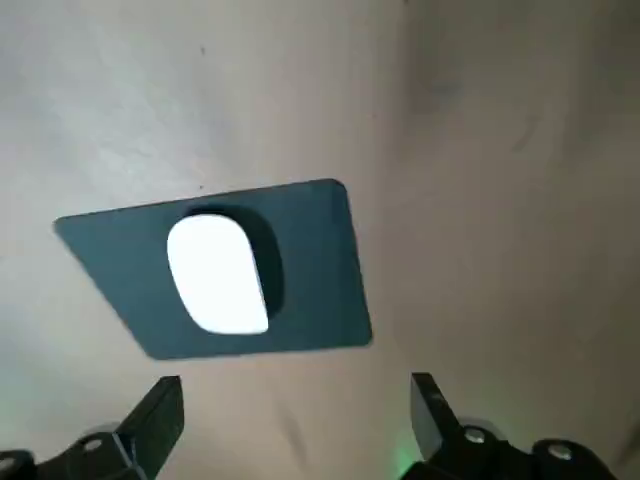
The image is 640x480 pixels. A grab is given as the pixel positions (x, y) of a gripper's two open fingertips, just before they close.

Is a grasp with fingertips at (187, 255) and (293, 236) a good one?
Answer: No

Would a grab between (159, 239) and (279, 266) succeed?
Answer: Yes

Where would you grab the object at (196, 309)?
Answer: [[168, 272], [278, 271]]

